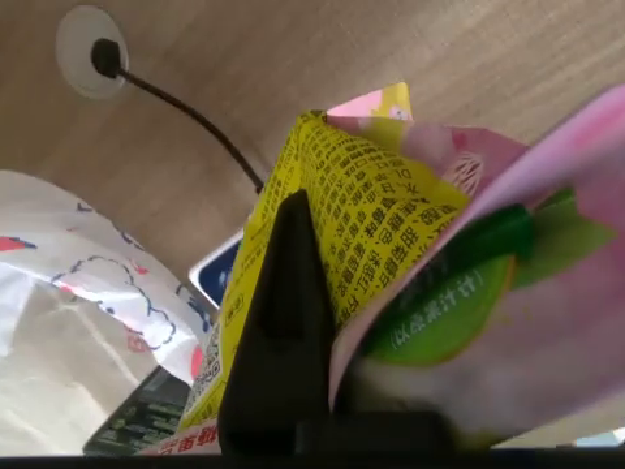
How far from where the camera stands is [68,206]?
0.28 metres

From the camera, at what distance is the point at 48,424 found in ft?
1.14

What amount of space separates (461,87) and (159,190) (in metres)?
0.21

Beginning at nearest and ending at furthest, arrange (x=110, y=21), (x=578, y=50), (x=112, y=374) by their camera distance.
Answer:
(x=578, y=50)
(x=110, y=21)
(x=112, y=374)

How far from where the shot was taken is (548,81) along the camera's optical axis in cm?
22.1

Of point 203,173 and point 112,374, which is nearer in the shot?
point 203,173

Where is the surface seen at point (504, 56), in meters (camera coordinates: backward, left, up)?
(-0.222, -0.096, 0.090)

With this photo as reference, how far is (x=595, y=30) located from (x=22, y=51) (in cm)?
35.3

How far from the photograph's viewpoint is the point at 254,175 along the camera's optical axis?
0.28 m

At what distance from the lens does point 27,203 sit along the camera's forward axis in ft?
0.86

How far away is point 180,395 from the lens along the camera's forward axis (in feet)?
1.02

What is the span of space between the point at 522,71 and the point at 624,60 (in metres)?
0.04

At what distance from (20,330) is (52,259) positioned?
18.2 cm

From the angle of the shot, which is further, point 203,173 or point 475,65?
point 203,173

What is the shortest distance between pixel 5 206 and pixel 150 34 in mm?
141

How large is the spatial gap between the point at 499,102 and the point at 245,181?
155 mm

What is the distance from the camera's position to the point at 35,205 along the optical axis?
0.866ft

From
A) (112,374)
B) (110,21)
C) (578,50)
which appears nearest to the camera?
(578,50)

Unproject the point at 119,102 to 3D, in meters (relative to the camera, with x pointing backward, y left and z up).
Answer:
(-0.289, 0.135, 0.092)

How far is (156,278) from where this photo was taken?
0.861 ft

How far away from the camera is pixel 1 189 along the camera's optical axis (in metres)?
0.27

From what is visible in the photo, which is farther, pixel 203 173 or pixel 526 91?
pixel 203 173

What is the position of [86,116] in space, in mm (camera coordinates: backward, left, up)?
(-300, 165, 86)
